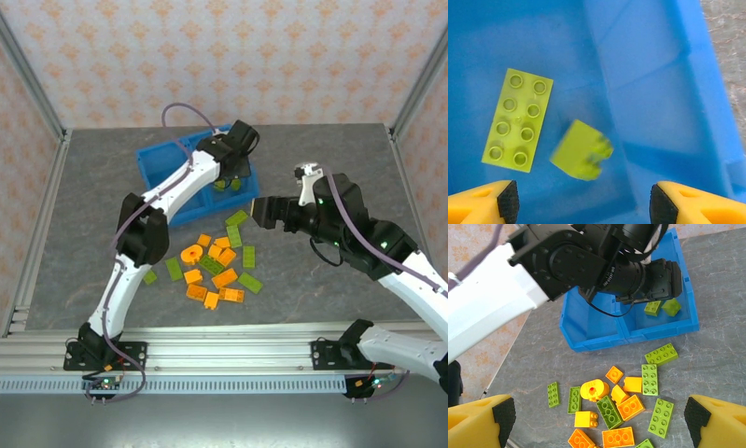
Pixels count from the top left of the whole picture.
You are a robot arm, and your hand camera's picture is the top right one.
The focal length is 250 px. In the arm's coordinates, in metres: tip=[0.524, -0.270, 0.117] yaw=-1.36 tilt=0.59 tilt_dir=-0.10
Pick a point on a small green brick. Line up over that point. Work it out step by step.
Small green brick: pixel (581, 149)
Going straight down, the gripper lands at: (563, 164)
Error right in the picture ≈ 0.012 m
Error up in the picture ≈ 0.011 m
Picture right, in the arm's axes = (cos(yaw), sin(yaw)) = (cos(-1.36), sin(-1.36)) = (0.209, -0.978)
Picture up, in the arm's axes = (-sin(yaw), cos(yaw)) = (0.978, 0.209)
Move = error right × picture right + error up × picture up = 0.012 × (0.209, -0.978) + 0.011 × (0.978, 0.209) = (0.013, -0.009) m
Goal = tip + move = (0.524, -0.270) + (0.013, -0.009) = (0.537, -0.279) m
Length of the move = √(0.013² + (-0.009)²) = 0.016 m
Lined up before the move (within 0.02 m)? 0.016 < 0.02, so yes
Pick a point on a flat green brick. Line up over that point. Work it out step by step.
Flat green brick: pixel (517, 119)
Going straight down, the gripper lands at: (563, 164)
Error right in the picture ≈ -0.030 m
Error up in the picture ≈ 0.031 m
Picture right, in the arm's axes = (cos(yaw), sin(yaw)) = (cos(-1.36), sin(-1.36)) = (0.209, -0.978)
Picture up, in the arm's axes = (-sin(yaw), cos(yaw)) = (0.978, 0.209)
Move = error right × picture right + error up × picture up = -0.030 × (0.209, -0.978) + 0.031 × (0.978, 0.209) = (0.024, 0.036) m
Goal = tip + move = (0.524, -0.270) + (0.024, 0.036) = (0.548, -0.234) m
Length of the move = √(0.024² + 0.036²) = 0.043 m
Lined up before the move (within 0.02 m)? 0.043 ≥ 0.02, so no
